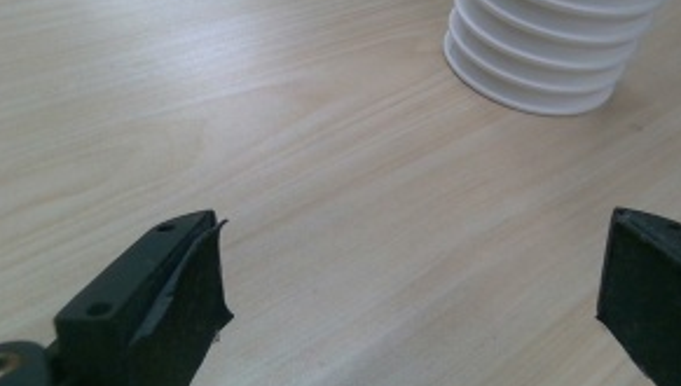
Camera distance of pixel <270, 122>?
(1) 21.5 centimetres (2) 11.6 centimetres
1

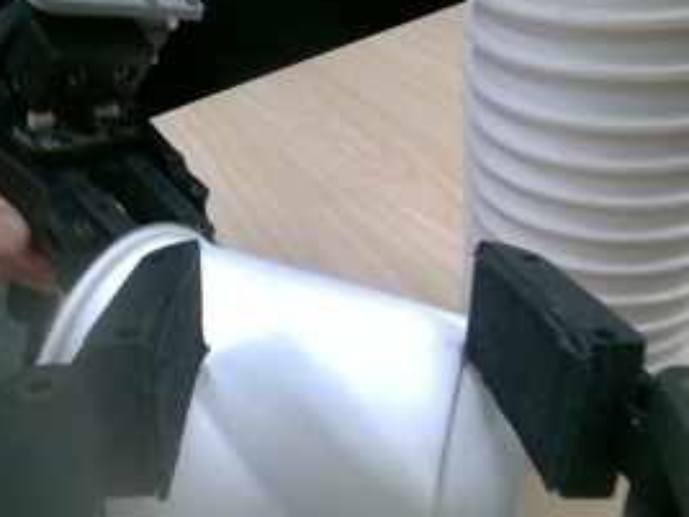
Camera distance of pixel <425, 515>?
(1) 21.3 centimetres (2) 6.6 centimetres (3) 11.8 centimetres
3

